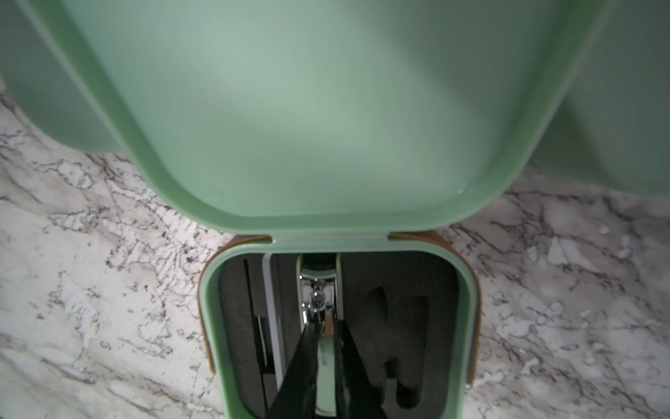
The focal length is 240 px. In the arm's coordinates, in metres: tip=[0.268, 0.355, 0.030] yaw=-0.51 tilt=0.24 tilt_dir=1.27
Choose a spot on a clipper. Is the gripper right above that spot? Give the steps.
Clipper: at (318, 298)
Spot straight below the gripper: (328, 335)
Offset right in the image: about -0.004 m
Offset up in the image: about 0.016 m
Image right, in the arm's axes = (cos(yaw), sin(yaw)) = (cos(-0.51), sin(-0.51)) = (0.873, -0.488)
Image up, in the arm's axes = (-sin(yaw), cos(yaw)) = (0.488, 0.873)
Move = offset right * image right + offset up * image up = -0.004 * (0.873, -0.488) + 0.016 * (0.488, 0.873) = (0.004, 0.016) m
Target = tip + move = (0.268, 0.355) + (0.004, 0.016) = (0.272, 0.371) m
Length of the move = sqrt(0.004^2 + 0.016^2) = 0.016 m
Lined up (within 0.02 m)? 0.016 < 0.02, so yes
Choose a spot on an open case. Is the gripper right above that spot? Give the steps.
Open case: at (214, 308)
Spot straight below the gripper: (328, 335)
Offset right in the image: about -0.048 m
Offset up in the image: about 0.010 m
Image right, in the arm's axes = (cos(yaw), sin(yaw)) = (cos(-0.51), sin(-0.51)) = (0.873, -0.488)
Image up, in the arm's axes = (-sin(yaw), cos(yaw)) = (0.488, 0.873)
Move = offset right * image right + offset up * image up = -0.048 * (0.873, -0.488) + 0.010 * (0.488, 0.873) = (-0.037, 0.032) m
Target = tip + move = (0.268, 0.355) + (-0.037, 0.032) = (0.231, 0.387) m
Length of the move = sqrt((-0.037)^2 + 0.032^2) = 0.049 m
Lined up (within 0.02 m)? 0.049 >= 0.02, so no
